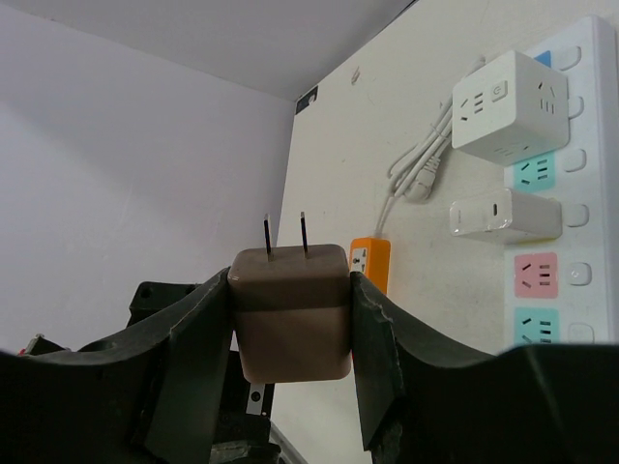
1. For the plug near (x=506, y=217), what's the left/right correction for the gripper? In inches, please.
Right by 5.5 in.
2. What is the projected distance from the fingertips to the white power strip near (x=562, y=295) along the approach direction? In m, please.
0.057 m.
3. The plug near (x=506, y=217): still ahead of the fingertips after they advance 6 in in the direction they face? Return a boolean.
False
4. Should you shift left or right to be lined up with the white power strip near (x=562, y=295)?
Right.
